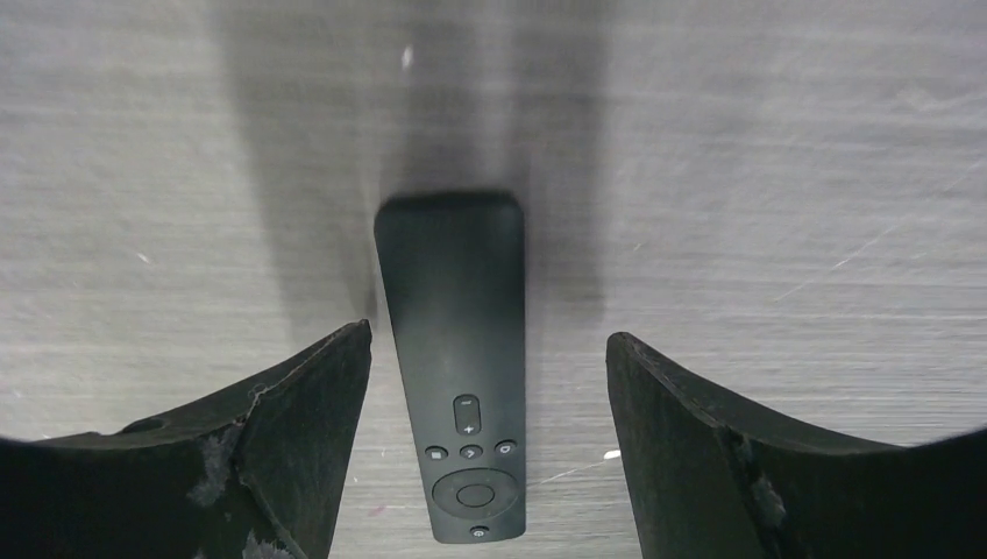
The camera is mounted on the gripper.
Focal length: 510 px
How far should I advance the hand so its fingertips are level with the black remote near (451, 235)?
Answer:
0.011 metres
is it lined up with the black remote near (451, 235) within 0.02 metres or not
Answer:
No
